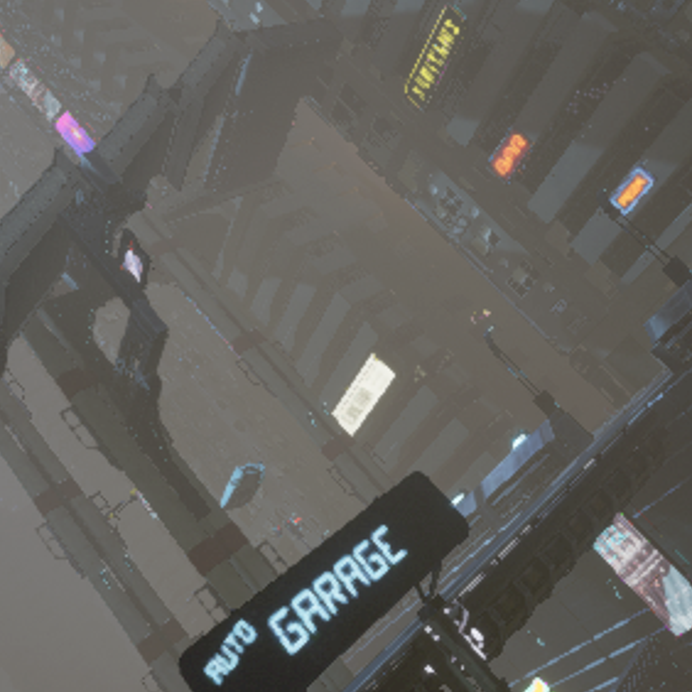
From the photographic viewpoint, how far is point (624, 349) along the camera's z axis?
42.9m

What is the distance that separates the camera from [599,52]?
3469 cm

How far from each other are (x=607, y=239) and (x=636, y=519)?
13.7 metres

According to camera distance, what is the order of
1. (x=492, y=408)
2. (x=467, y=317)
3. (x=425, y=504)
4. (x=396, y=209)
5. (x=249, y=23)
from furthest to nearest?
(x=396, y=209)
(x=467, y=317)
(x=492, y=408)
(x=249, y=23)
(x=425, y=504)

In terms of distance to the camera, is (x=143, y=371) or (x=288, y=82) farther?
(x=288, y=82)

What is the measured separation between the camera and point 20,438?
41.1 m

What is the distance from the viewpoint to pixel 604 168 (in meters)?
36.6

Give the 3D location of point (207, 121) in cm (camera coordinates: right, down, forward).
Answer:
(-746, -1210, 4186)

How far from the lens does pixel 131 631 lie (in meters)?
37.6

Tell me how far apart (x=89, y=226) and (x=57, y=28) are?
150 feet

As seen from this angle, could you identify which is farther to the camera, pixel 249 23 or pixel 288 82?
pixel 249 23

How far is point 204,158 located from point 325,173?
31.8ft

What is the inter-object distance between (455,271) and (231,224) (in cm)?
1774

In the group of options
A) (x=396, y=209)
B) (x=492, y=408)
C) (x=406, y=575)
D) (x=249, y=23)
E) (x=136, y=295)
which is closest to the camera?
(x=406, y=575)

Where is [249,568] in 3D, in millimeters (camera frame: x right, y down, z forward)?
(-3703, 8409, 30036)

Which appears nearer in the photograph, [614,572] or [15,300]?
[15,300]

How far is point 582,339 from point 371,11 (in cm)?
2129

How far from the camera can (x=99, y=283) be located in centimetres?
3460

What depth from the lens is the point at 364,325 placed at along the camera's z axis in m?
54.7

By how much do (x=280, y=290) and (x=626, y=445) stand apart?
37539 mm

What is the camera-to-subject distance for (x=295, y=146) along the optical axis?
64105 mm

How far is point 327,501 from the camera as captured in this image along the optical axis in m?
78.7

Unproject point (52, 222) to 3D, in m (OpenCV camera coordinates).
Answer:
(-11.17, -4.75, 29.73)
